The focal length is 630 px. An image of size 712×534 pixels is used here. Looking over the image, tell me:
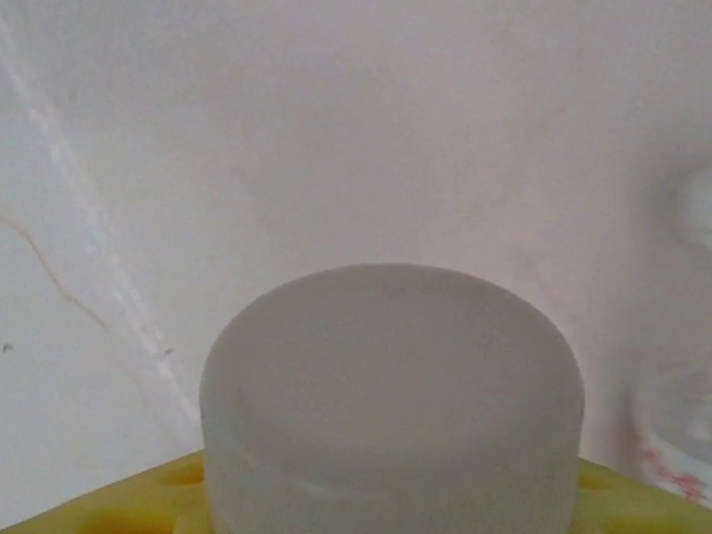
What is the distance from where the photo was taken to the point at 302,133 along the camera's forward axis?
0.187 meters

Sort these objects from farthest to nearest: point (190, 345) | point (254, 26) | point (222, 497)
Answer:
1. point (190, 345)
2. point (254, 26)
3. point (222, 497)

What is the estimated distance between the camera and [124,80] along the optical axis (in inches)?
7.15

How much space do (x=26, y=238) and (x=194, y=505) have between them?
149 millimetres

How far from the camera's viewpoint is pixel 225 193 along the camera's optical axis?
19.1 cm

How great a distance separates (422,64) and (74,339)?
13.7 centimetres

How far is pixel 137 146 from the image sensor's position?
18.7 centimetres

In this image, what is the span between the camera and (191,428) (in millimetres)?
211

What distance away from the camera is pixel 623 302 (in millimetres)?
203

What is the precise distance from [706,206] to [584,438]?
0.311ft

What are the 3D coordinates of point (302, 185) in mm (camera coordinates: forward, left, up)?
(191, 16, 25)

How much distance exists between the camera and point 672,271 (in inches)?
7.92

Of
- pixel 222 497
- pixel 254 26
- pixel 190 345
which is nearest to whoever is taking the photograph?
pixel 222 497

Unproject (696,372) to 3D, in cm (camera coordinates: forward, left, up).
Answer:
(17.3, -9.6, -3.0)

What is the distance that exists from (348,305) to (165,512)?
0.030 m

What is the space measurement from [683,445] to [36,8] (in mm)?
215

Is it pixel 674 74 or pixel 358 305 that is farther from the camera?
pixel 674 74

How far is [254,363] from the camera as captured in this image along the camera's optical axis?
0.215ft

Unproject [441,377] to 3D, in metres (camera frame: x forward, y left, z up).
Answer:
(0.063, -0.009, -0.011)

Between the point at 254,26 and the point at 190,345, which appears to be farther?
the point at 190,345

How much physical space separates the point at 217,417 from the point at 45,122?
0.155 m

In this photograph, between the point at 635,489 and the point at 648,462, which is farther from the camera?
the point at 648,462

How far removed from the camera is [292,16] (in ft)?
0.584
